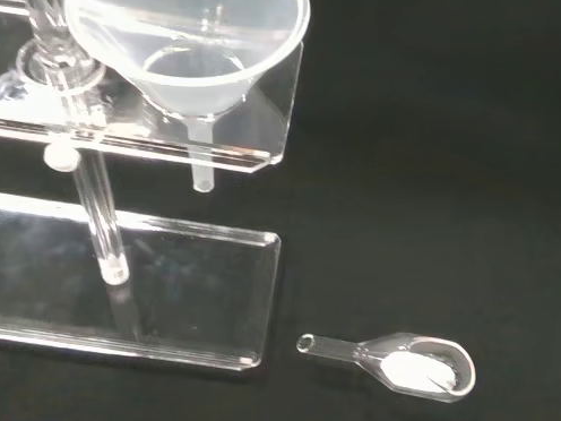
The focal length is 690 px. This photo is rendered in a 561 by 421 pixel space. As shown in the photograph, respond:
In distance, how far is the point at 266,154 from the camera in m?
0.274

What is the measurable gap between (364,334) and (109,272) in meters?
0.163

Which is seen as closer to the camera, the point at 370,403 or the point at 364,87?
the point at 370,403

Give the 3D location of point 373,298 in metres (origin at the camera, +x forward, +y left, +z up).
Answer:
(0.450, -0.061, -0.057)

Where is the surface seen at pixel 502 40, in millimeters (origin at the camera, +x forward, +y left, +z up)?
(610, -198, 152)

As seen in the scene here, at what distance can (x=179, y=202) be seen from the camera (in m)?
0.484

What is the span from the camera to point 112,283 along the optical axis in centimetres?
43.9

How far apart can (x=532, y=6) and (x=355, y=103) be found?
0.223m

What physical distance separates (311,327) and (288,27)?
8.80 inches

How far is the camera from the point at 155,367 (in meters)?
0.414

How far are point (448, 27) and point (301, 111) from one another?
174 mm

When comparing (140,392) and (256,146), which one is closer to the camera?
(256,146)

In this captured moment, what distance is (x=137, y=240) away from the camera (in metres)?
0.463

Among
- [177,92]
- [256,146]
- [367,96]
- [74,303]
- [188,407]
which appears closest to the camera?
[177,92]

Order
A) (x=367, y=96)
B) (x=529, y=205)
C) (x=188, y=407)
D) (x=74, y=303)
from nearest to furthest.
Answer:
(x=188, y=407) < (x=74, y=303) < (x=529, y=205) < (x=367, y=96)

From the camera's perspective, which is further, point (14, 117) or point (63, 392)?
point (63, 392)

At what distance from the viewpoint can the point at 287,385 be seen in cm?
41.2

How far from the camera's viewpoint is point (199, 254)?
0.459 meters

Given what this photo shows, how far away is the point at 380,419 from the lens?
403 millimetres

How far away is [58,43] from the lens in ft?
0.959

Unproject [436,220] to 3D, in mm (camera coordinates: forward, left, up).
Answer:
(489, -111, -7)

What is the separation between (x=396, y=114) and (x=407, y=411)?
24.1cm
